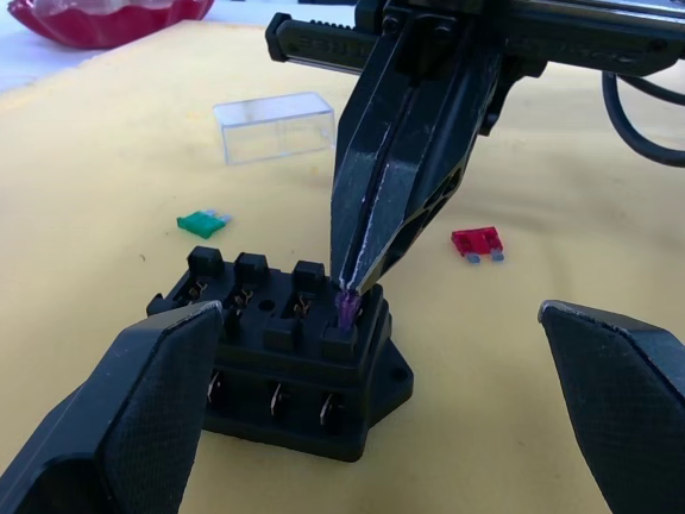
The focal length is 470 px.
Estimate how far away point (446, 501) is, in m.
0.12
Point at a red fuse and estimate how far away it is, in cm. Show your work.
Pixel: (473, 244)
Opposite edges: (457, 248), (501, 243)
Size in pixels = sqrt((501 - 457)**2 + (248 - 243)**2) = 44 px
Actual size ~ 2.0 cm
Distance = focal length * actual size / size in pixels = 470 * 2.0 / 44 = 21.4 cm
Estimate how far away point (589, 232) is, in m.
0.21
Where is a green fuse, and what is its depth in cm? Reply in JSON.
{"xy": [203, 224], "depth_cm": 22.4}
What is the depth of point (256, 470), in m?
0.13
